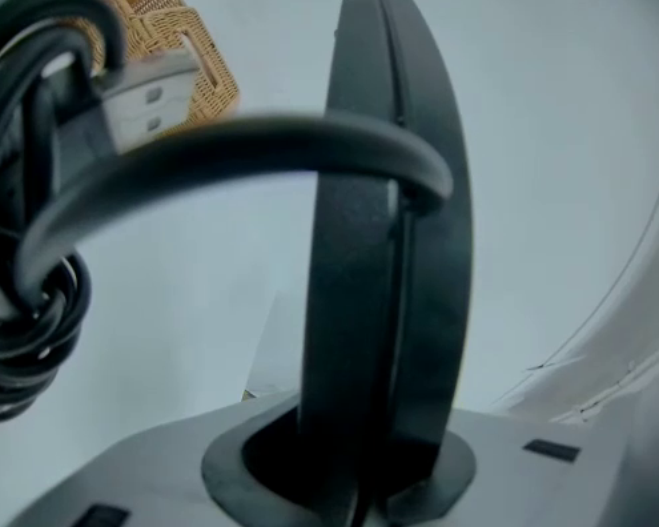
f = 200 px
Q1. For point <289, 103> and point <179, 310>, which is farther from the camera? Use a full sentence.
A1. Seen from the camera, of point <289, 103> and point <179, 310> the further one is point <289, 103>.

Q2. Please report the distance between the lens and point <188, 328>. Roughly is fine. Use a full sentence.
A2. The distance between the camera and point <188, 328> comes out to 25 cm.

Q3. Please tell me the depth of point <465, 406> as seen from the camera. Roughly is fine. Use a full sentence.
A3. The depth of point <465, 406> is 143 cm.

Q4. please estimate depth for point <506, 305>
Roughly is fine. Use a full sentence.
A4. Point <506, 305> has a depth from the camera of 53 cm.

